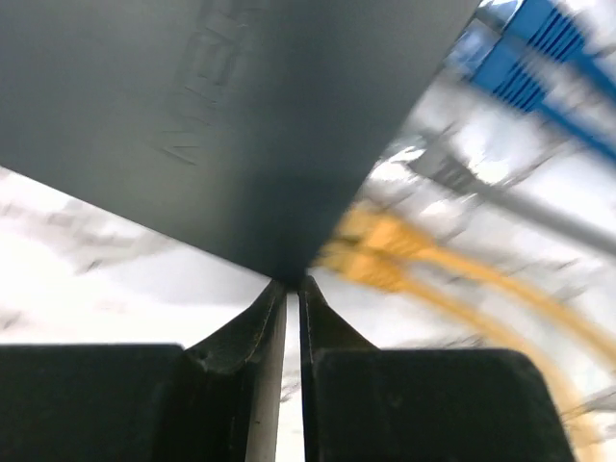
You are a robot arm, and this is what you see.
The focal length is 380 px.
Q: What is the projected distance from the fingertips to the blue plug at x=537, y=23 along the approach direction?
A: Approx. 2.8 centimetres.
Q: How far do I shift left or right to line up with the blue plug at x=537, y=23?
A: Right: 6.8 centimetres.
